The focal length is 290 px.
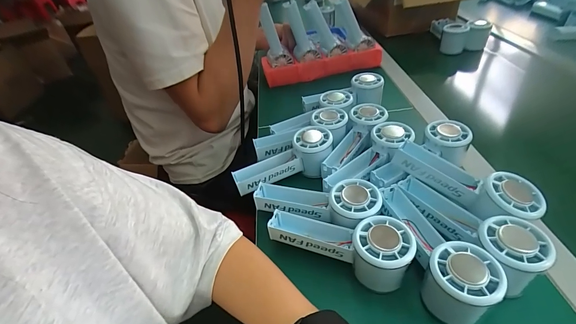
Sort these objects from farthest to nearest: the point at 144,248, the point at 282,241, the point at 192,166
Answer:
the point at 192,166, the point at 282,241, the point at 144,248

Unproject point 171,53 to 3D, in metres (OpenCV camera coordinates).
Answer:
(-0.178, -0.166, 0.443)

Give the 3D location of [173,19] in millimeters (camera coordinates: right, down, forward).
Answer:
(-179, -221, 452)

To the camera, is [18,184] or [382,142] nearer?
[18,184]

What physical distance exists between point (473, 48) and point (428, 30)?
0.151 metres

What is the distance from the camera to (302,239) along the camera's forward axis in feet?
1.044

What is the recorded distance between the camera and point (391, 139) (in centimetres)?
39.5

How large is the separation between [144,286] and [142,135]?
0.489 metres

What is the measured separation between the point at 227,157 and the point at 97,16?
0.346 m

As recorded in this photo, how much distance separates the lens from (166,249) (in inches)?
9.95

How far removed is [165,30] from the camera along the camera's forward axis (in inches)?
17.60

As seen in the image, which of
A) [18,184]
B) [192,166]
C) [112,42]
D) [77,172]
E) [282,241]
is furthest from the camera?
[192,166]

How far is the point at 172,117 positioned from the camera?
2.010 ft

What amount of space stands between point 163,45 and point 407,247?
1.398 feet

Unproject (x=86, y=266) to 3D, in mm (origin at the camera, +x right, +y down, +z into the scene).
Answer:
(-131, 67, 188)

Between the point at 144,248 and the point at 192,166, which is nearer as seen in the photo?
the point at 144,248

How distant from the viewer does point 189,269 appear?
0.278 m

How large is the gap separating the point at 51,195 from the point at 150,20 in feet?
1.167

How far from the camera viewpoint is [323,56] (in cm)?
67.1

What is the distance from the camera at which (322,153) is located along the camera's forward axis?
401mm

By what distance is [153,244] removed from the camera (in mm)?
239

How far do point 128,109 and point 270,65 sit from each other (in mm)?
319

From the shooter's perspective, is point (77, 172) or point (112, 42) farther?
point (112, 42)
